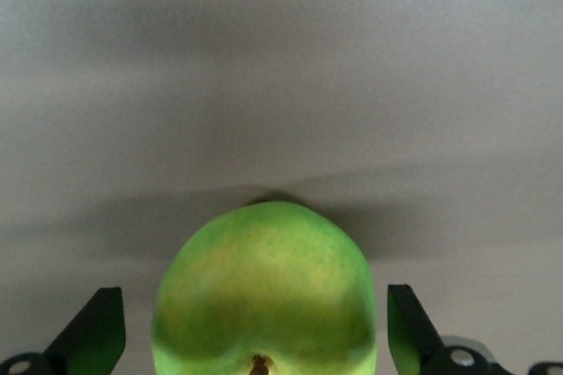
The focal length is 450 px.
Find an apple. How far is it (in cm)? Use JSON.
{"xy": [263, 321], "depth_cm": 13.3}
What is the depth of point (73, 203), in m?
0.194
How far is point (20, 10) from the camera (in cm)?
16.9
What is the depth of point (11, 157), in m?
0.188
